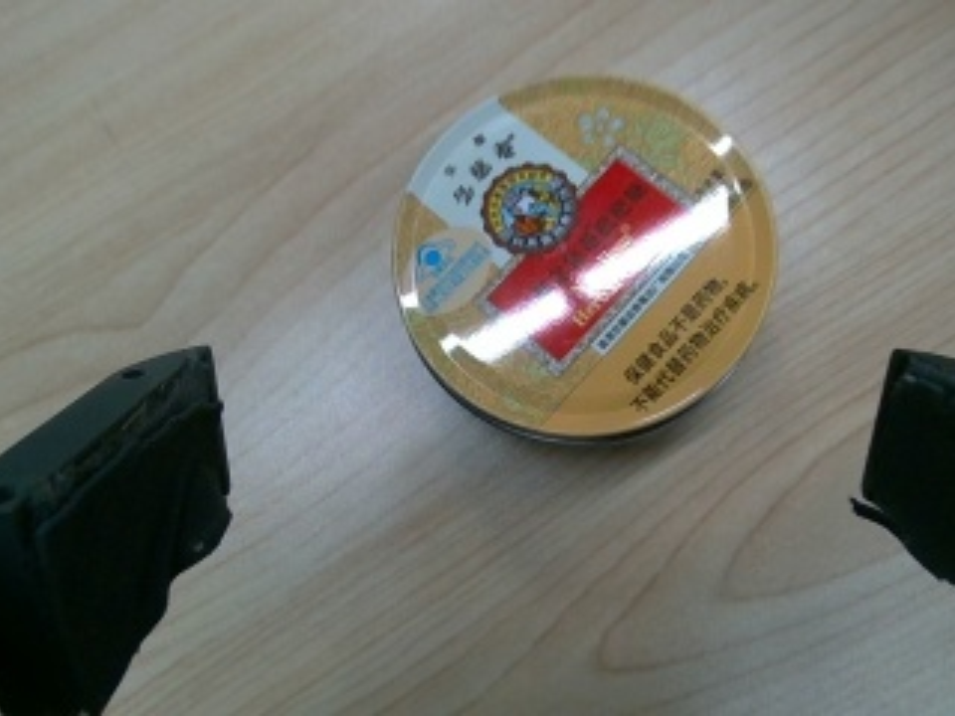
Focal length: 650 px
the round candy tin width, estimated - 2.7 in.
